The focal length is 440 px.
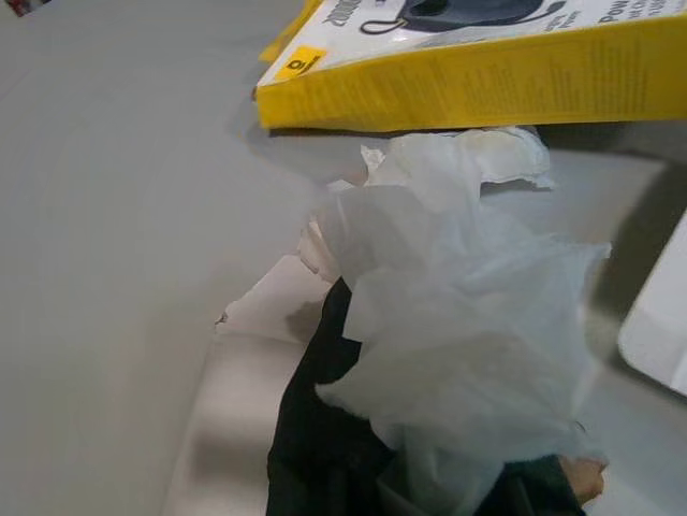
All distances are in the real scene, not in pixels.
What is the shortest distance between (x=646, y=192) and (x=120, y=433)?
0.614ft

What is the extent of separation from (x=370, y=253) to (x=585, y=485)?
0.063 metres

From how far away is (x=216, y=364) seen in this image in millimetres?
130

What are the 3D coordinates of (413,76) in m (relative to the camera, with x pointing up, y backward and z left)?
(0.065, -0.156, -0.024)

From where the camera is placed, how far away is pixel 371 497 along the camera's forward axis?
6.1cm

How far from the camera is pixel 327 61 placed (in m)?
0.188

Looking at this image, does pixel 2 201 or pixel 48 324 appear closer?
pixel 48 324

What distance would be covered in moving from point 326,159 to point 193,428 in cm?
11.9

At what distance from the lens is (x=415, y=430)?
0.061 metres

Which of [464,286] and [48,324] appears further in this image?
[48,324]

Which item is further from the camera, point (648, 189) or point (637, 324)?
point (648, 189)

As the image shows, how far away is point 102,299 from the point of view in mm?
175

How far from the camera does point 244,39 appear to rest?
266 mm

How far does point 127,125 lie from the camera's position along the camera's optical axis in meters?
0.244

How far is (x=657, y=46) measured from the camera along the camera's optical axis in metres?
0.120

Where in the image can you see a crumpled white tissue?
[462,321]

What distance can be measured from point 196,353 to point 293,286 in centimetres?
4.2

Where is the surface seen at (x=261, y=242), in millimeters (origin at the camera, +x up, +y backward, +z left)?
(6, -173, 34)
